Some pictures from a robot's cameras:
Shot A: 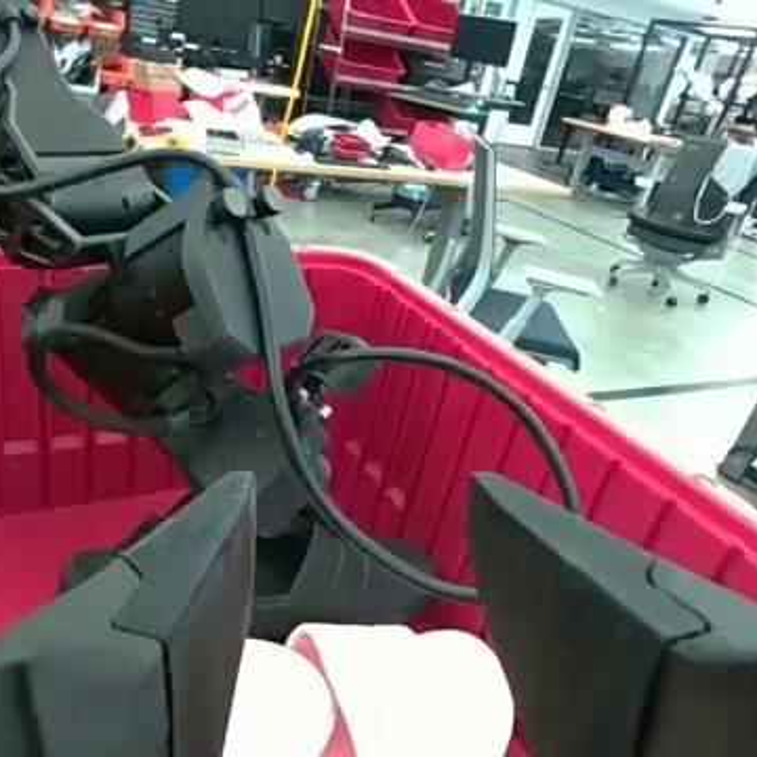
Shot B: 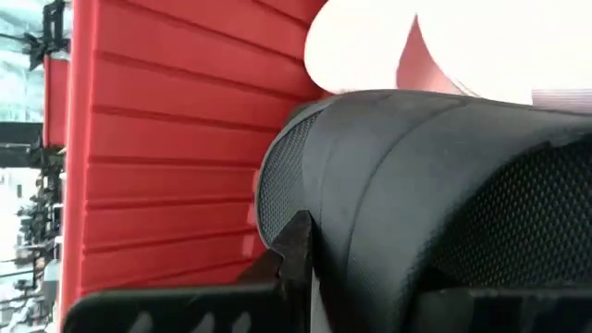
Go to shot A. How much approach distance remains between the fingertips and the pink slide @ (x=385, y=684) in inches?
Around 7.1 inches.
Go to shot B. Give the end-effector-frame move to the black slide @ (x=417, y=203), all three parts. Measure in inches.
0.6 inches right; 1.1 inches up; 1.5 inches back.
